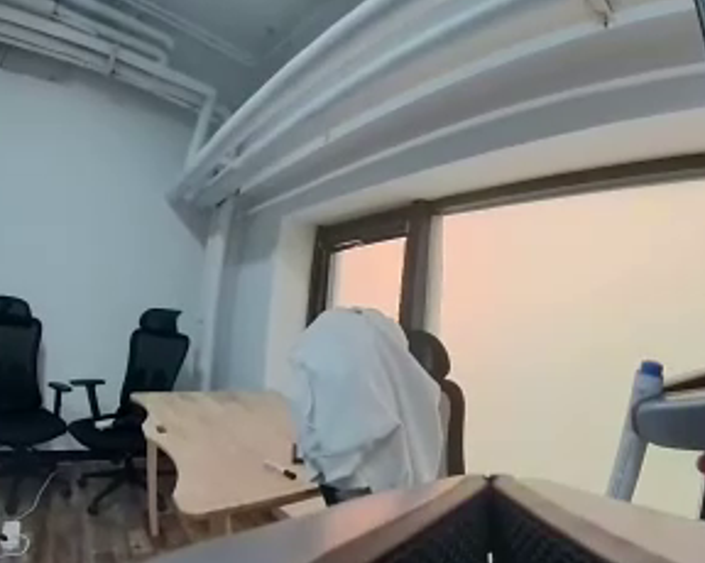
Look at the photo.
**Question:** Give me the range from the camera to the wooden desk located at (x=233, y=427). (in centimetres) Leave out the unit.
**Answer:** 140

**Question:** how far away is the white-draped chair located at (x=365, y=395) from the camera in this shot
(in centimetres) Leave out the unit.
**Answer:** 77

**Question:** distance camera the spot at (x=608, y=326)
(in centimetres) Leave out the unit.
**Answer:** 102

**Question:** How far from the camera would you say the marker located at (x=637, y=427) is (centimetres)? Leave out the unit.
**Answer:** 14

